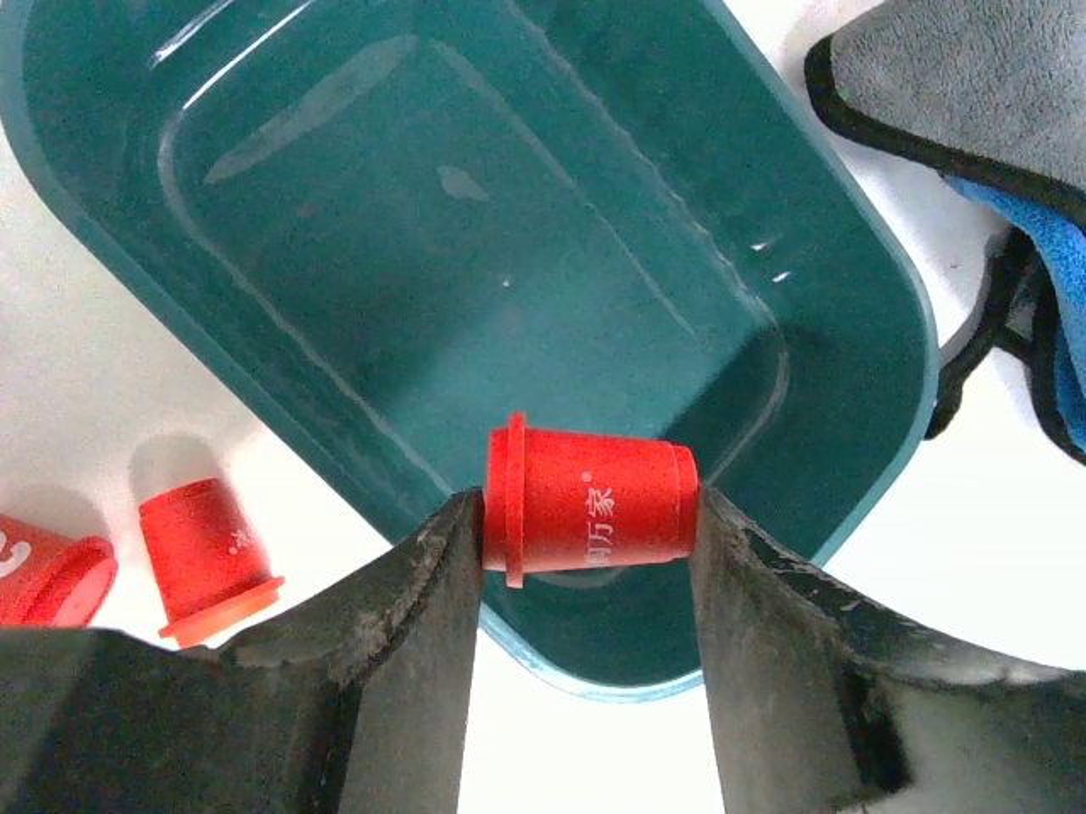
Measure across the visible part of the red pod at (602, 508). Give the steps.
Real size ≈ 4.0 cm
Opposite edges: (486, 498), (696, 517)
Size in pixels = sqrt((696 - 486)^2 + (517 - 498)^2) = 211 px
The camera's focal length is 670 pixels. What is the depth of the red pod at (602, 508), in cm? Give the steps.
Depth = focal length * real size / size in pixels = 670 * 4.0 / 211 = 12.7 cm
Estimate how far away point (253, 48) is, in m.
0.206
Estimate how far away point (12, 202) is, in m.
0.195
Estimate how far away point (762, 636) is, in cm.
8.5
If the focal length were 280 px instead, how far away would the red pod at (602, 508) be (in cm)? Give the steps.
Depth = focal length * real size / size in pixels = 280 * 4.0 / 211 = 5.3 cm
